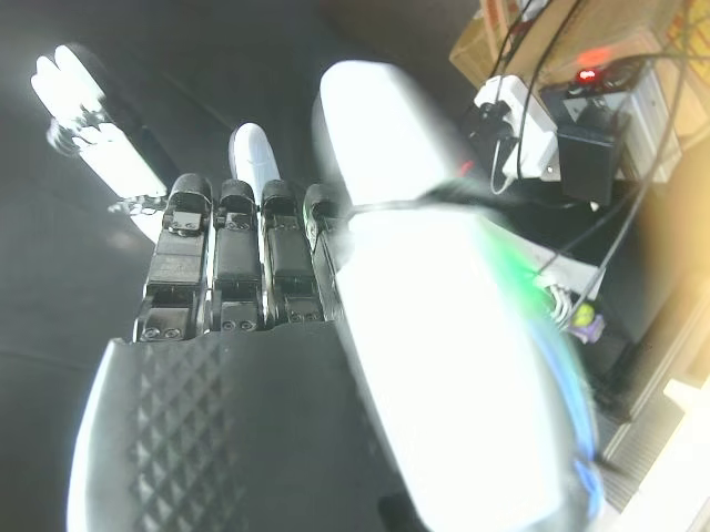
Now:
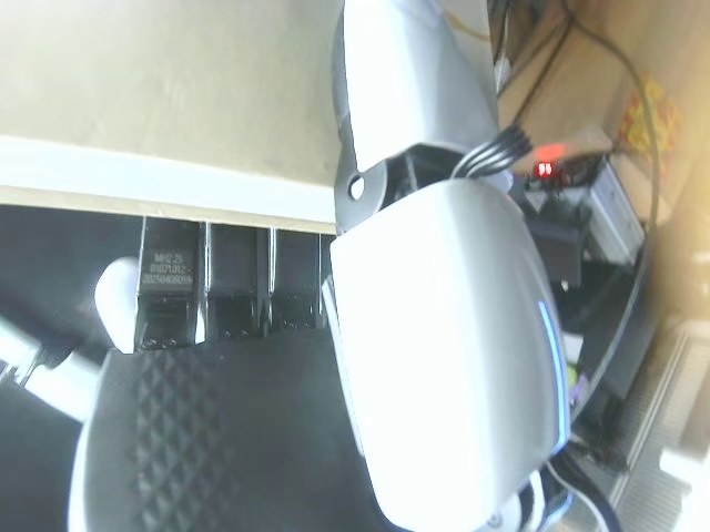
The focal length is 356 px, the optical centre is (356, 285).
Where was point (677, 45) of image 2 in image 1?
out of view
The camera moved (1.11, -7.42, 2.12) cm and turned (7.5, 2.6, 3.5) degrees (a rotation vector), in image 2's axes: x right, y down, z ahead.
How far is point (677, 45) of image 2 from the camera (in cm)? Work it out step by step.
Match in image 1: out of view, so can't triangulate
Depth by eye: about 44.1 cm
